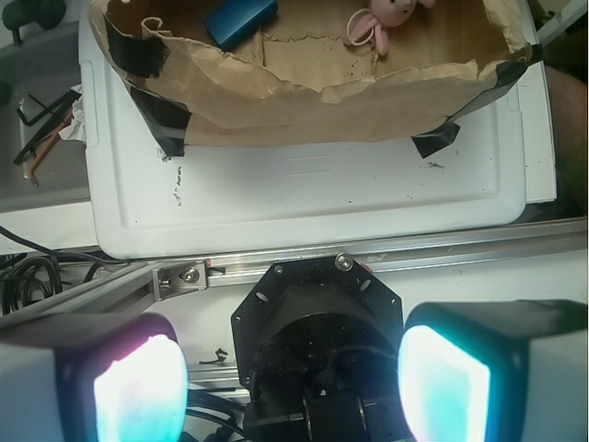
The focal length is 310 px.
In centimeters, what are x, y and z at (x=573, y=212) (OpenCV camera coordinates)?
(30.7, -1.3, 28.7)

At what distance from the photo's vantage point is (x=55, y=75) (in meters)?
0.314

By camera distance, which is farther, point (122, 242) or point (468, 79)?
point (122, 242)

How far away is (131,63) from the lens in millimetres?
162

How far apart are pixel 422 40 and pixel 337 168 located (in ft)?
0.463

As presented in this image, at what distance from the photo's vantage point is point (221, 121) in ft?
0.609

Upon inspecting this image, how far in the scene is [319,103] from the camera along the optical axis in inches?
6.55

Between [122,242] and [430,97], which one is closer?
[430,97]

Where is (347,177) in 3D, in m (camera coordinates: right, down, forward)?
(0.063, -0.044, 0.281)

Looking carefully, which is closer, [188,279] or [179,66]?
[179,66]

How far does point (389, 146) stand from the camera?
281mm

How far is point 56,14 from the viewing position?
29.3 cm

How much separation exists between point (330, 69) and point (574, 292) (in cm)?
33.2

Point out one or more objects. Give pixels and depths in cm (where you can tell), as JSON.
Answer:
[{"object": "block", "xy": [241, 17], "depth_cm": 26.3}, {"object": "bunny", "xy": [390, 14], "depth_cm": 24.0}, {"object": "aluminium rail", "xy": [368, 257]}, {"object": "black round motor housing", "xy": [317, 331]}]

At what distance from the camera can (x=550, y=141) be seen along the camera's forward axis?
0.281 metres

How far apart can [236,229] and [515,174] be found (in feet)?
0.903

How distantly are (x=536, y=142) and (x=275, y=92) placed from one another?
0.288 m

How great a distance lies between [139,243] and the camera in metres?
0.279
